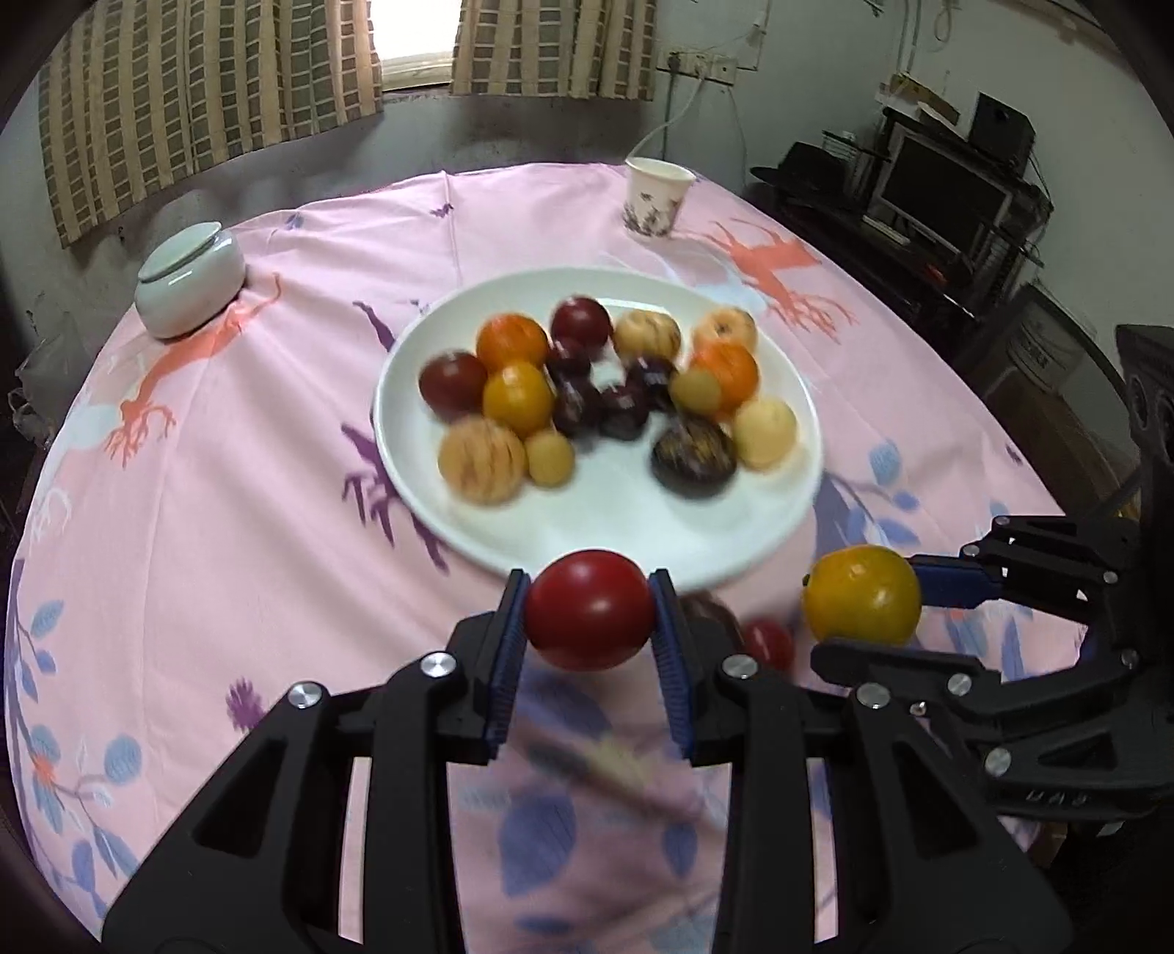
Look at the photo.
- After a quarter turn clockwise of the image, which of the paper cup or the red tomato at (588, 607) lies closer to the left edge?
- The red tomato
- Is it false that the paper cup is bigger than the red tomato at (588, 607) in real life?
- No
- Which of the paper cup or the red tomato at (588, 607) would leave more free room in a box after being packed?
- The red tomato
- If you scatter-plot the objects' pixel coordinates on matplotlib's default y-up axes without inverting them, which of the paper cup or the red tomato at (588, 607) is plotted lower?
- The paper cup
